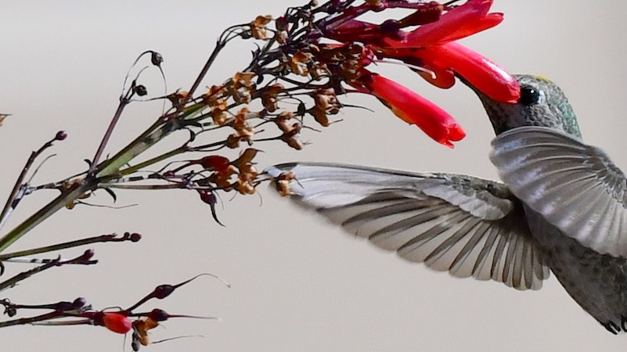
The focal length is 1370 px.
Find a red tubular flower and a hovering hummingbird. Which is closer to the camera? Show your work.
Red tubular flower: pixel (430, 59), depth ≈ 26.1 cm
Hovering hummingbird: pixel (531, 229), depth ≈ 31.2 cm
Compare the depths: 26.1 < 31.2
Closer: red tubular flower
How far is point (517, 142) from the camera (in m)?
0.25
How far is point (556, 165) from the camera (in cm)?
26.1
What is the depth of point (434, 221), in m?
0.31
